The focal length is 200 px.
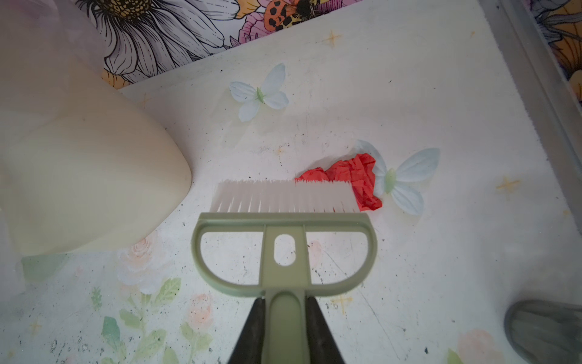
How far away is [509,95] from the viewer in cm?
25.2

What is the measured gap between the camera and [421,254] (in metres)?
0.240

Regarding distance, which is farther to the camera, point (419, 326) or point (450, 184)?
point (450, 184)

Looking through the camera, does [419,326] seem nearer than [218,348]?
Yes

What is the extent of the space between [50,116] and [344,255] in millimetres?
307

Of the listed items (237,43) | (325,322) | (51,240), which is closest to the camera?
(325,322)

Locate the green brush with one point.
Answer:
(283, 220)

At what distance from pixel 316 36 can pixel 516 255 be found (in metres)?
0.385

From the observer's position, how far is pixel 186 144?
1.187ft

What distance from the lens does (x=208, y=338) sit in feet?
0.922

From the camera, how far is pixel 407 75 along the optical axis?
289 mm

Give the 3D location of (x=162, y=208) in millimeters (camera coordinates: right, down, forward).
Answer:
(-186, 23, 309)

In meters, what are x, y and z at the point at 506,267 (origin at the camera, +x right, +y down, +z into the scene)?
(0.238, 0.074, 0.218)

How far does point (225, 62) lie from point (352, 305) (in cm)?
42.6

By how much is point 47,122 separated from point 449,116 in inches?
16.31

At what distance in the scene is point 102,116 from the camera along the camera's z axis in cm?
20.8

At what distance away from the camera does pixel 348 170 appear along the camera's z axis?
0.861 feet

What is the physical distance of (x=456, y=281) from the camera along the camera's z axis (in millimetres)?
226
